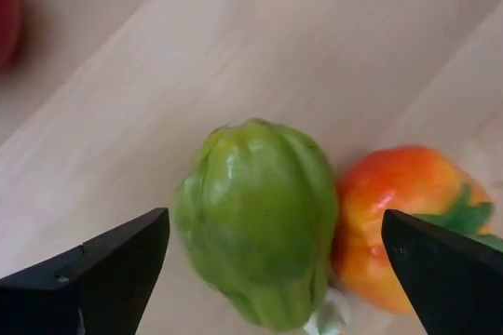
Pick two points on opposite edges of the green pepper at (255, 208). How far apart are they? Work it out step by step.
Physical span ≈ 8.6 cm
Opposite edges: (240, 313), (268, 122)
Apparent span = √((268 − 240)² + (313 − 122)²) = 193 px
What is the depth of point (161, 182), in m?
0.155
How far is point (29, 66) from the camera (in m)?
0.136
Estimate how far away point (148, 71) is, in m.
0.147
